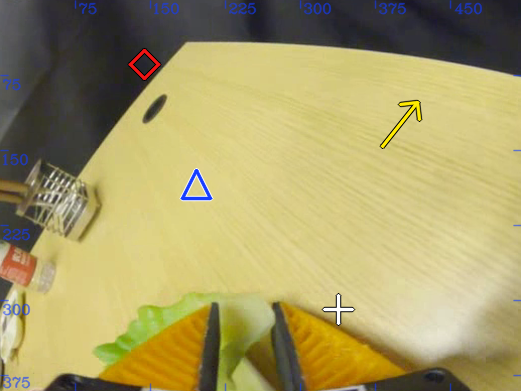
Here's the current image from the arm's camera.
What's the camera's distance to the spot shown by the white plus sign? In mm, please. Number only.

141

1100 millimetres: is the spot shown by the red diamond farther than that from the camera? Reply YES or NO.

NO.

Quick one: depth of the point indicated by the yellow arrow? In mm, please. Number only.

170

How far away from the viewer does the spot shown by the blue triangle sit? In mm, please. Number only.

283

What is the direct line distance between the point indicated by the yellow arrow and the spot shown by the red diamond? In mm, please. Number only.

686

